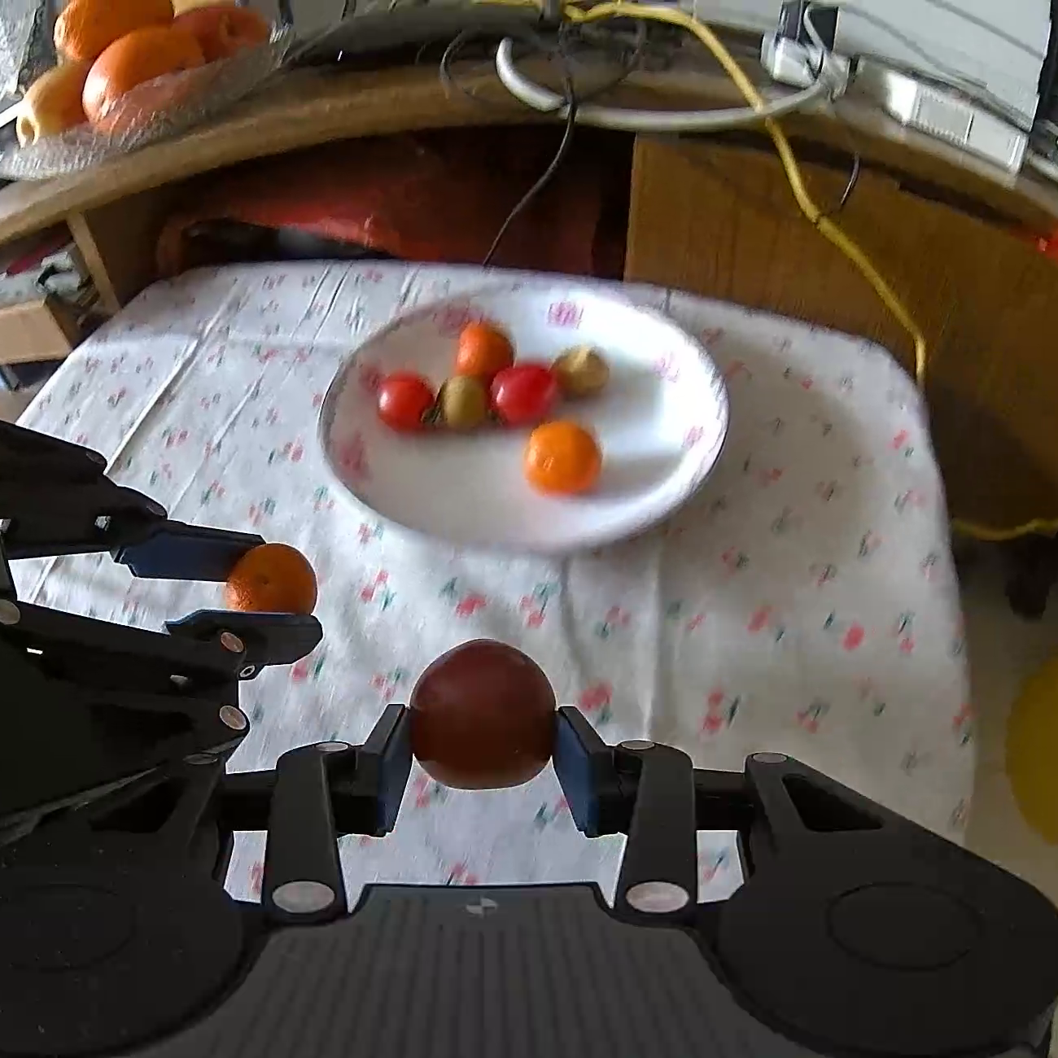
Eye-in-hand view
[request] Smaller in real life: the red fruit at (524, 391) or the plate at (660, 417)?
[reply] the red fruit
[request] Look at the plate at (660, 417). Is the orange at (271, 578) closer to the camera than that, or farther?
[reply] closer
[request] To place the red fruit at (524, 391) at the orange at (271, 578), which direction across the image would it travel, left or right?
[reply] left
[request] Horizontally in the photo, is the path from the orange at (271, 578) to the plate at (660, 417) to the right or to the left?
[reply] right
